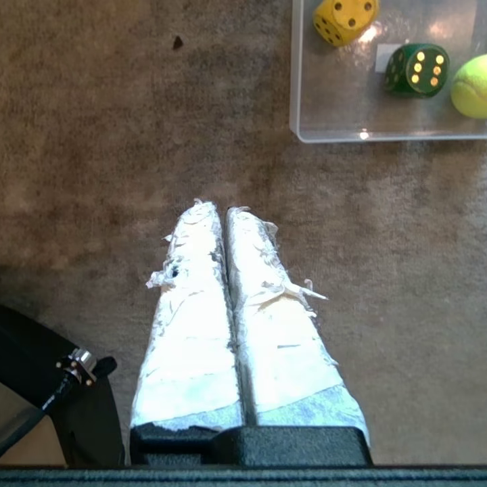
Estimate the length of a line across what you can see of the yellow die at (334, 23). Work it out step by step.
Actual size ~ 5.8 cm
Opposite edges: (314, 23), (370, 23)
Size in pixels = 370 - 314 = 56 px
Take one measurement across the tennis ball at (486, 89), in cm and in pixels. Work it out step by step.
Actual size ~ 6.7 cm
Opposite edges: (486, 54), (486, 118)
Size in pixels = 118 - 54 = 64 px
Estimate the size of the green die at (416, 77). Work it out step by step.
Actual size ~ 5.5 cm
Opposite edges: (415, 97), (418, 43)
Size in pixels = sqrt((418 - 415)**2 + (97 - 43)**2) = 54 px
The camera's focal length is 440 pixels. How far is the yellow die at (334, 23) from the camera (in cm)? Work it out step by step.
Distance = focal length * actual size / size in pixels = 440 * 5.8 / 56 = 45.6 cm
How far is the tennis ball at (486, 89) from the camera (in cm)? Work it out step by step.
Distance = focal length * actual size / size in pixels = 440 * 6.7 / 64 = 46.1 cm
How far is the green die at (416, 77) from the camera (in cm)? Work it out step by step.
Distance = focal length * actual size / size in pixels = 440 * 5.5 / 54 = 44.8 cm
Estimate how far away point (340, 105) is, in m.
0.523
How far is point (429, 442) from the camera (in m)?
0.645
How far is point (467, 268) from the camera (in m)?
0.576
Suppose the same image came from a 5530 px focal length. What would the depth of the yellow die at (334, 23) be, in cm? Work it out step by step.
Distance = focal length * actual size / size in pixels = 5530 * 5.8 / 56 = 572.8 cm
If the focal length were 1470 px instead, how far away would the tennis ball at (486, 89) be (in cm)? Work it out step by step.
Distance = focal length * actual size / size in pixels = 1470 * 6.7 / 64 = 153.9 cm
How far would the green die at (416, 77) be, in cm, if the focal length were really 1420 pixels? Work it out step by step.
Distance = focal length * actual size / size in pixels = 1420 * 5.5 / 54 = 144.6 cm
